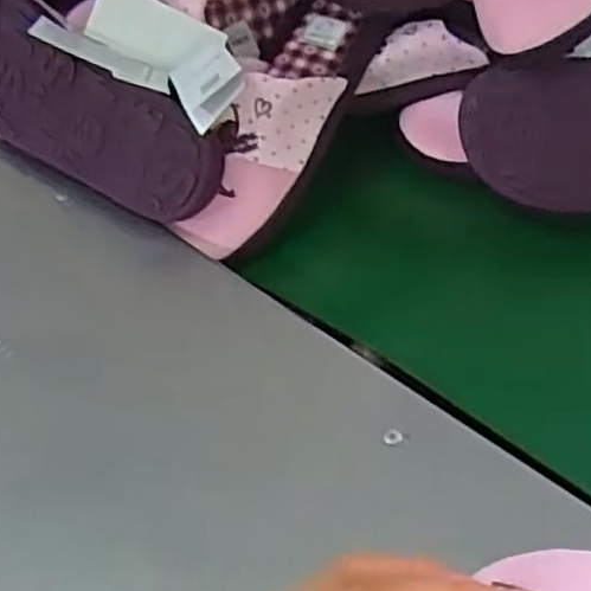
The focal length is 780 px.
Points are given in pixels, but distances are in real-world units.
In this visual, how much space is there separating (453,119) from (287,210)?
0.15 metres

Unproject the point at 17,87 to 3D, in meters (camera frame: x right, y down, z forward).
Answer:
(-0.204, -0.153, 0.573)

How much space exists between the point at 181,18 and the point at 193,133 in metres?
0.11

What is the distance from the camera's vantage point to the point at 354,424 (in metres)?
0.43

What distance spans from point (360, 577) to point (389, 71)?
1.409 ft

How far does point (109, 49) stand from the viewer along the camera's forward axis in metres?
0.56

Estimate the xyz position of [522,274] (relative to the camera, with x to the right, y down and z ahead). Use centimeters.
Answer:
(16.2, -1.5, 55.3)

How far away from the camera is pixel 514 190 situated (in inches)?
21.00

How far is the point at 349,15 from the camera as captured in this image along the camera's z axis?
59.0cm

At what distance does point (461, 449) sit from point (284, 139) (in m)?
0.26

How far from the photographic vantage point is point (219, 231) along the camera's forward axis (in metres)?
0.55

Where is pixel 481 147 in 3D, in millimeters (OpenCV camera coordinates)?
(129, -102, 539)

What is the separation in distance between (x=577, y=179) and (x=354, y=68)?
0.18 metres

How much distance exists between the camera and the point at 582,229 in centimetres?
56.7

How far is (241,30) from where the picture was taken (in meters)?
0.62

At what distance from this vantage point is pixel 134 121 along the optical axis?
0.54m

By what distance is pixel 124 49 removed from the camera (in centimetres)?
57.1

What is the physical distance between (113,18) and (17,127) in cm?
10.7
